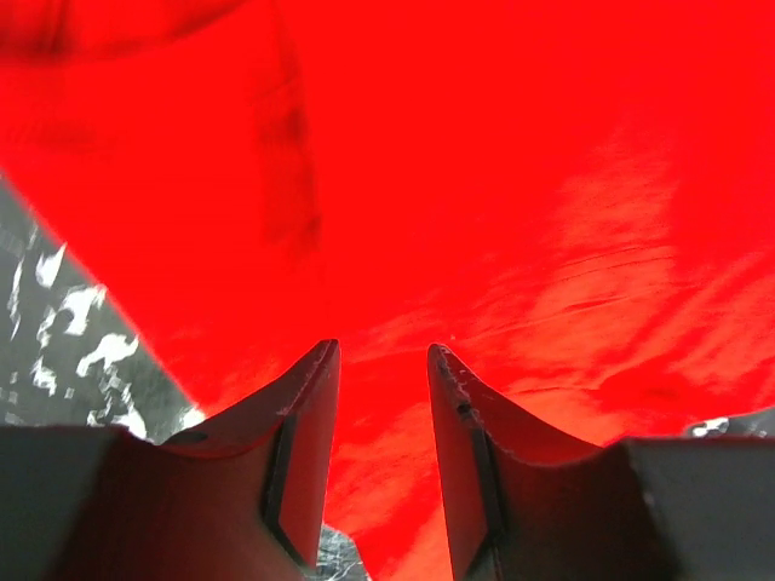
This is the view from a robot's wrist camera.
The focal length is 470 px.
**Question:** Report the distance the red cloth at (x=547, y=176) lies ahead of the fingertips along the gripper's heading.
A: 0.059 m
B: 0.039 m
**Answer:** A

**Question:** How far must I translate sideways so my jaws align with the red cloth?
A: left by 0.058 m
B: right by 0.058 m
**Answer:** B

